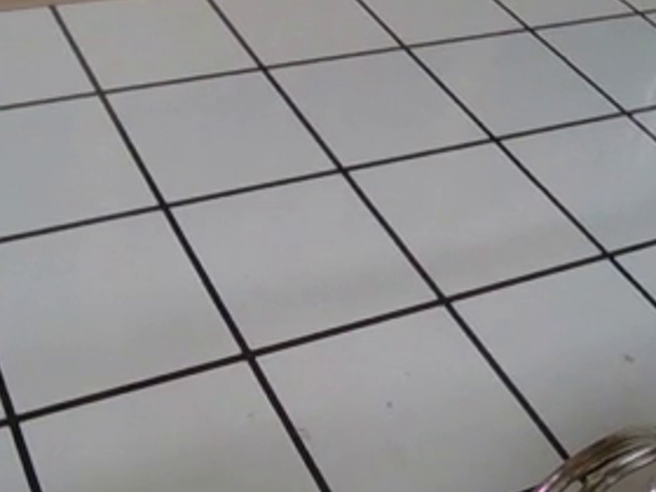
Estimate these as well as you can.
1. In terms of distance to the camera, which is greater: the spot at pixel column 397, row 319 or the spot at pixel column 554, row 104?
The spot at pixel column 554, row 104.
2. Report the depth value at the spot at pixel column 308, row 354.
Approx. 15.5 inches.
3. What distance separates the spot at pixel column 17, row 188 from the camera?
Approx. 17.4 inches.
4. Work out how far the spot at pixel column 57, row 338 is from the camera's viewpoint.
Approx. 14.8 inches.
5. How distant is the spot at pixel column 17, row 188 from the spot at pixel column 401, row 3?
Approx. 12.3 inches.
6. What distance is there between the spot at pixel column 554, row 104 and the spot at pixel column 57, row 338?
Approx. 13.5 inches.
7. is the camera less than 6.5 inches away from the spot at pixel column 209, row 390
No.
